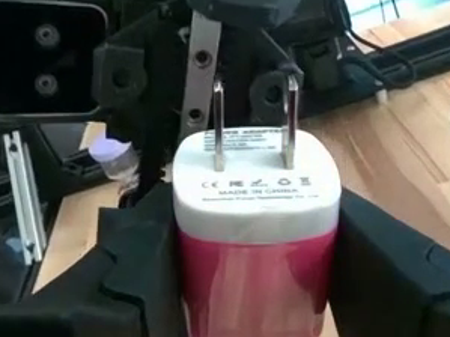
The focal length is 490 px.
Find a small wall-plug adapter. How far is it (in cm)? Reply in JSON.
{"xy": [256, 233], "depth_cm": 8.4}
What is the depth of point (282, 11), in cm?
10.9
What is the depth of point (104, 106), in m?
0.175
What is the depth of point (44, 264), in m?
0.525
